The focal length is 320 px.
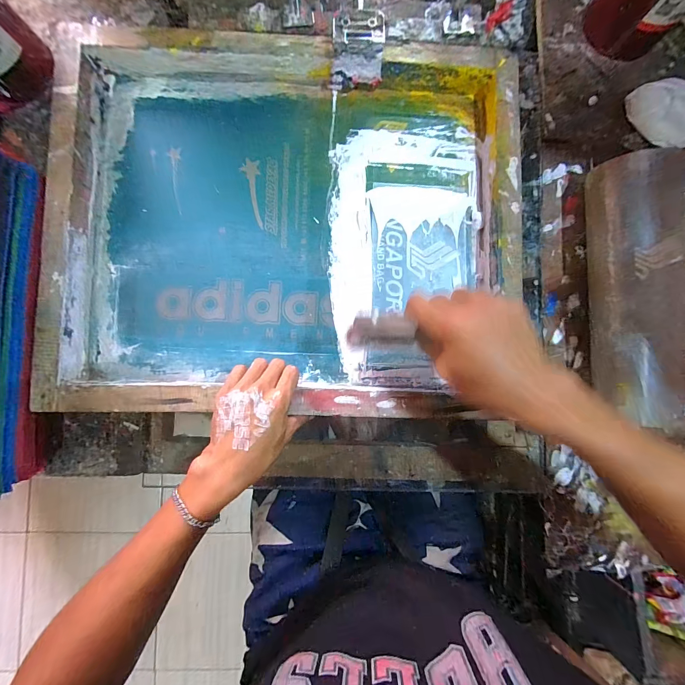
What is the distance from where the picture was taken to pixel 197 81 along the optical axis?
41.5cm

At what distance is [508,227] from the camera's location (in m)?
0.382

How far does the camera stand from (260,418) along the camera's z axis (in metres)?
0.308

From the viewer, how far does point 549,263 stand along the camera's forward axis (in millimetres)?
432

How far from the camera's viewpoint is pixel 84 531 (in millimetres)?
990

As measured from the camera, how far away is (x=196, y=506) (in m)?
0.287

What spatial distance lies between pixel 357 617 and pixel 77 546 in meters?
1.055

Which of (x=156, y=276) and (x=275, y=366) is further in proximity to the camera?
(x=156, y=276)

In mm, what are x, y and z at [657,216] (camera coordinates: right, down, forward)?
(351, -141, 356)

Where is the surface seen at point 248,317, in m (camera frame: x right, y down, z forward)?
(-0.121, -0.032, 0.412)

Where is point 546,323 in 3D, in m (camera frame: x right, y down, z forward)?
(0.272, -0.025, 0.427)

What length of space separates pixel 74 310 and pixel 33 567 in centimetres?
108.1

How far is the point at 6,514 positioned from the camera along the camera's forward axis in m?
0.934

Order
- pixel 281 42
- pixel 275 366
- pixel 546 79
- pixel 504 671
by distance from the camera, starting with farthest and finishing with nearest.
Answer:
pixel 546 79 → pixel 281 42 → pixel 275 366 → pixel 504 671

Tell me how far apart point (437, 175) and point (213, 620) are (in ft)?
4.160

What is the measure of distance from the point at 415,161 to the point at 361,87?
4.72 inches

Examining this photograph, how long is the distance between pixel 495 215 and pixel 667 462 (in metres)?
0.291

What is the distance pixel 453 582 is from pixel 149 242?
584 millimetres

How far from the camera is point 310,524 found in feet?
1.463

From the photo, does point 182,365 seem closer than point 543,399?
No

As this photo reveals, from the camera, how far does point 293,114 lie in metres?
0.423

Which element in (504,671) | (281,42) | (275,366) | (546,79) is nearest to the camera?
(504,671)

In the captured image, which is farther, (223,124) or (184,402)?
(223,124)
